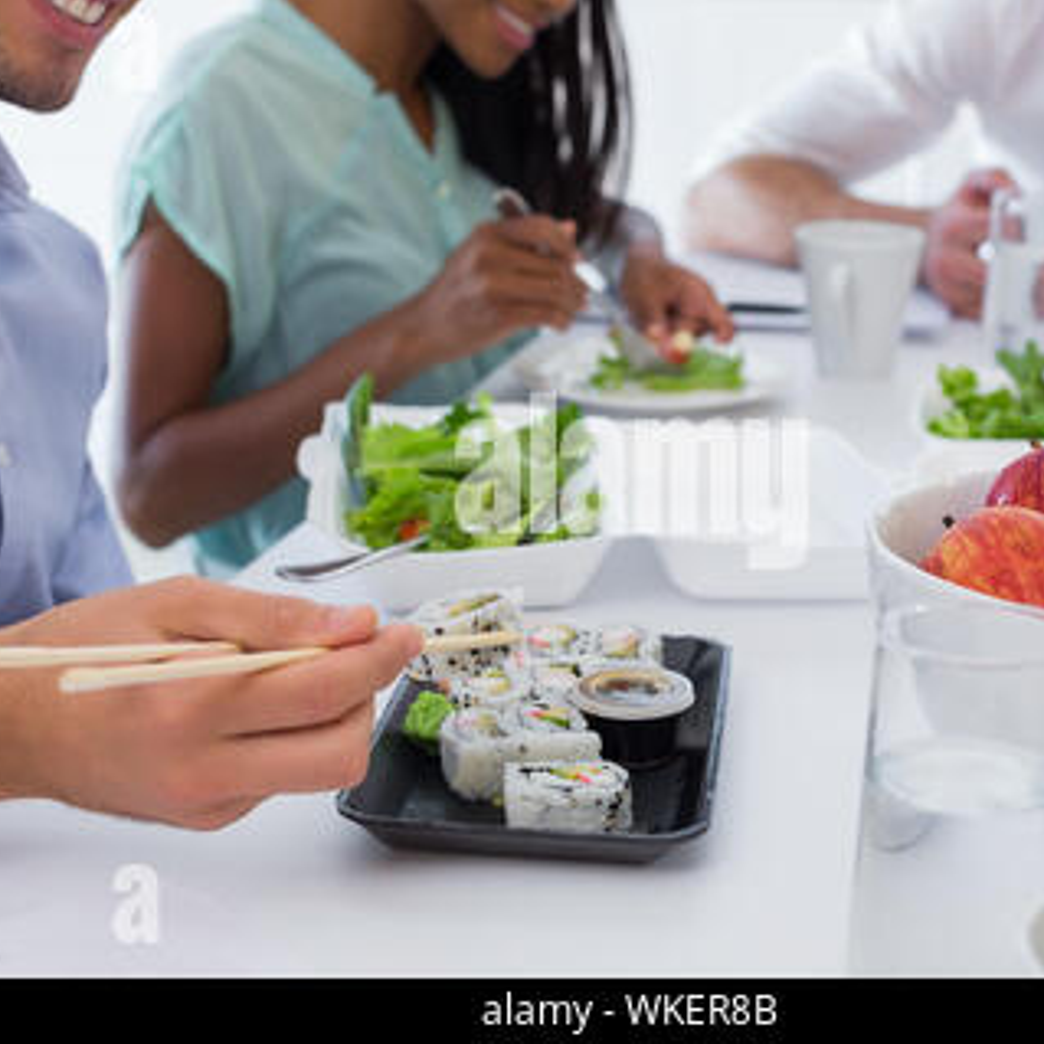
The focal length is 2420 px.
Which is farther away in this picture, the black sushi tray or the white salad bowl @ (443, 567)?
The white salad bowl

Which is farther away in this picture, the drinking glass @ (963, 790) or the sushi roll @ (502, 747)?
The sushi roll

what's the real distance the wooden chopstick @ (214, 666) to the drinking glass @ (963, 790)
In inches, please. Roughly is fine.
10 in

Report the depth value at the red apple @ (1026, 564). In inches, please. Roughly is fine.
35 in

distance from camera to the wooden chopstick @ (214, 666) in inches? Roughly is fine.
33 in

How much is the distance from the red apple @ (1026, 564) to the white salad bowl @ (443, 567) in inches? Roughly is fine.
14 in

